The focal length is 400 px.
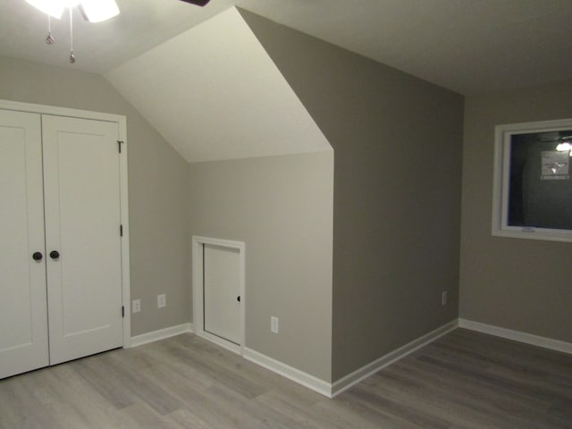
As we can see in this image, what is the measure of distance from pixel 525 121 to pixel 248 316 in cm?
305

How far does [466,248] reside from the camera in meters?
4.08

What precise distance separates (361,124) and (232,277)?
1.75 metres

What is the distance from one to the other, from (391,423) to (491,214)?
2385 mm

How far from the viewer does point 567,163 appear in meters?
3.53

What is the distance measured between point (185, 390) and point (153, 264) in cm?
130

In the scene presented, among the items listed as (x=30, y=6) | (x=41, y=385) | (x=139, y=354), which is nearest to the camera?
(x=30, y=6)

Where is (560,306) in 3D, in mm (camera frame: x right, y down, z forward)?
(2423, 808, 3512)

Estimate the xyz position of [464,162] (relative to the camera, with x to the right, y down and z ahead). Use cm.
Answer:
(182, -53, 406)

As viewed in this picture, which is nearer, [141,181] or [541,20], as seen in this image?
[541,20]

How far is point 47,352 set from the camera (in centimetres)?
313

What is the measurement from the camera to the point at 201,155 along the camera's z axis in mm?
3648

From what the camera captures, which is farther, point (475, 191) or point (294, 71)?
point (475, 191)

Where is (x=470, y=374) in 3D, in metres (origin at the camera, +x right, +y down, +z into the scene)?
(1.41, 1.23, 3.05)

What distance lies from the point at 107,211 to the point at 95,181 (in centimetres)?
27

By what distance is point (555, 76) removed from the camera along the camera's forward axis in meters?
3.32

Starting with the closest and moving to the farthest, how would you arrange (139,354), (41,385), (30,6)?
(30,6), (41,385), (139,354)

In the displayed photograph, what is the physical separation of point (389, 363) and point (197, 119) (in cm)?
250

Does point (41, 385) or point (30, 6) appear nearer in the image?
point (30, 6)

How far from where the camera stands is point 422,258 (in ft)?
11.7

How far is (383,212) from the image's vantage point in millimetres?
3117

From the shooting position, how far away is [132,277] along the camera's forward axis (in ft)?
11.7

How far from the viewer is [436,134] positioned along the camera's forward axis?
3658mm
